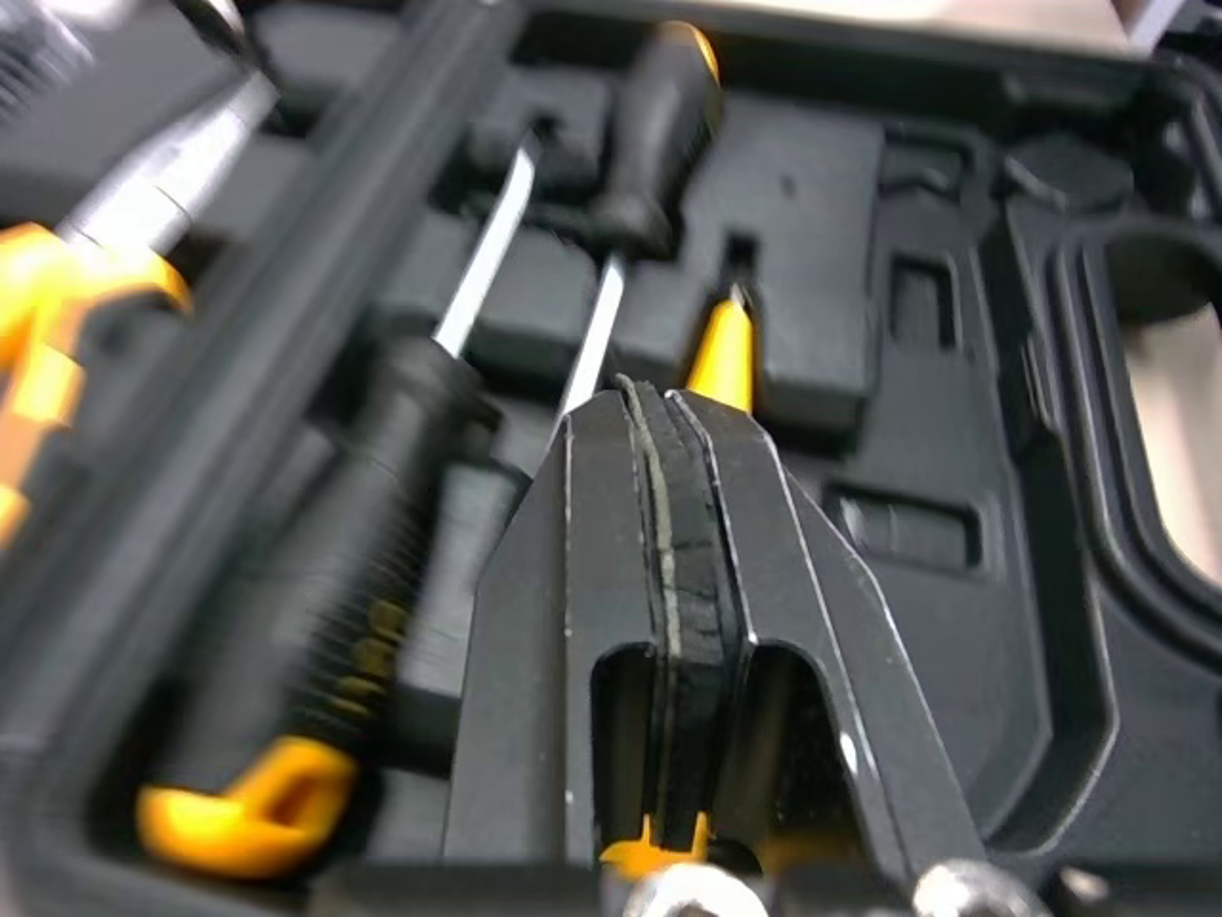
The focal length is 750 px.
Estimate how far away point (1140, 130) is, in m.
0.20
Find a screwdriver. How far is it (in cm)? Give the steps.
Position in the image: (669, 109)
Edges: (592, 211), (670, 242)
Span in pixels = √((670 - 592)² + (242 - 211)²) = 84 px
True span ≈ 1.9 cm
Depth = focal length · true span / span in pixels = 750 · 1.9 / 84 = 17.0 cm
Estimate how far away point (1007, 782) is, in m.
0.11
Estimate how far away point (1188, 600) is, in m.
0.11
